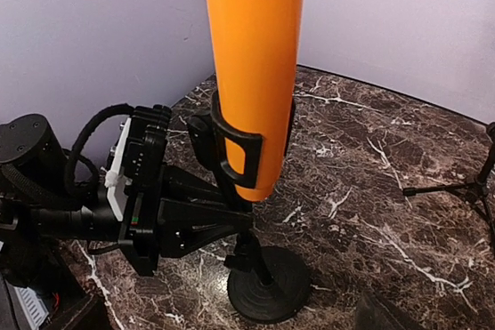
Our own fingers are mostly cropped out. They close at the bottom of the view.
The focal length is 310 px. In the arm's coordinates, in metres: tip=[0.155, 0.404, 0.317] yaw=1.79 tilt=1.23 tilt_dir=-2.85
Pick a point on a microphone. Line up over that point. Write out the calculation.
Microphone: at (255, 60)
Spot straight below the gripper: below the image
Gap right in the image: about 0.018 m
Gap up in the image: about 0.067 m
Image right, in the arm's axes = (cos(yaw), sin(yaw)) = (cos(1.79), sin(1.79)) = (-0.217, 0.976)
Image up, in the arm's axes = (-sin(yaw), cos(yaw)) = (-0.976, -0.217)
Move = gap right * image right + gap up * image up = 0.018 * (-0.217, 0.976) + 0.067 * (-0.976, -0.217) = (-0.069, 0.003) m
New position = tip + move = (0.155, 0.404) + (-0.069, 0.003) = (0.086, 0.407) m
Length of the move = sqrt((-0.069)^2 + 0.003^2) = 0.069 m
Lined up to begin with (within 0.02 m)? 0.069 >= 0.02, so no
